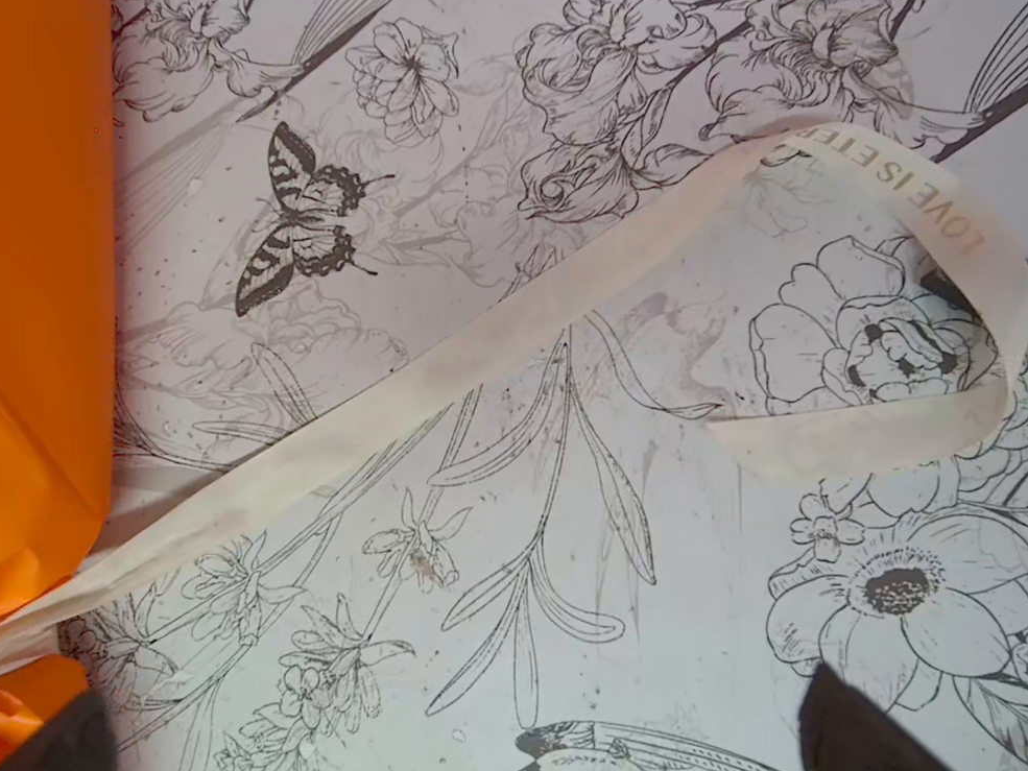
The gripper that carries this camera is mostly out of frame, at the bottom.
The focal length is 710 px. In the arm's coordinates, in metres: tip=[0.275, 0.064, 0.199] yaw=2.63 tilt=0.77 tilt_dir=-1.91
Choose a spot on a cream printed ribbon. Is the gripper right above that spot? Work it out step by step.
Cream printed ribbon: pixel (454, 369)
Going straight down, the gripper lands at: (531, 614)
Error right in the picture ≈ -0.030 m
Error up in the picture ≈ 0.094 m
Picture right, in the arm's axes = (cos(yaw), sin(yaw)) = (cos(2.63), sin(2.63)) = (-0.872, 0.490)
Picture up, in the arm's axes = (-sin(yaw), cos(yaw)) = (-0.490, -0.872)
Move = error right * picture right + error up * picture up = -0.030 * (-0.872, 0.490) + 0.094 * (-0.490, -0.872) = (-0.020, -0.097) m
New position = tip + move = (0.275, 0.064) + (-0.020, -0.097) = (0.255, -0.033) m
Length of the move = sqrt((-0.020)^2 + (-0.097)^2) = 0.099 m
Lined up (within 0.02 m)? 0.099 >= 0.02, so no
